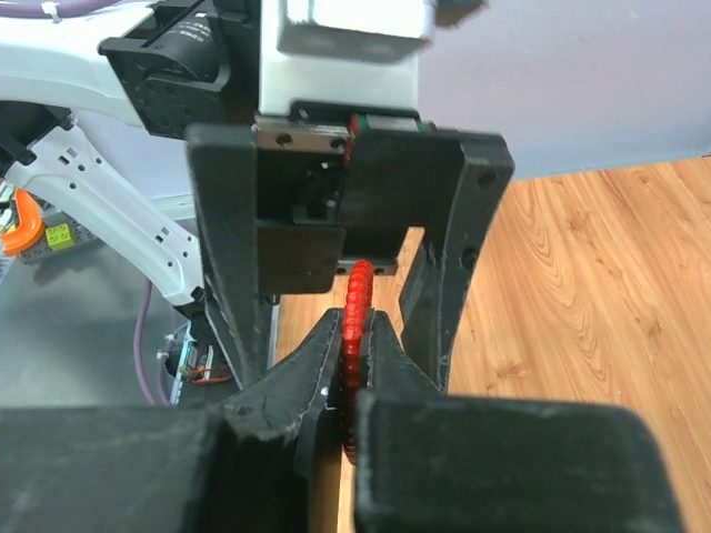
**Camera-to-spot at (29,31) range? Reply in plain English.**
29.2 centimetres.

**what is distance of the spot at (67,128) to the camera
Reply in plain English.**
It's 42.4 centimetres away.

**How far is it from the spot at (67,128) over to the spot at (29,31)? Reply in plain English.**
About 14.5 centimetres.

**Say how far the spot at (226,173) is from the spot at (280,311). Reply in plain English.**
Looks like 51.7 centimetres.

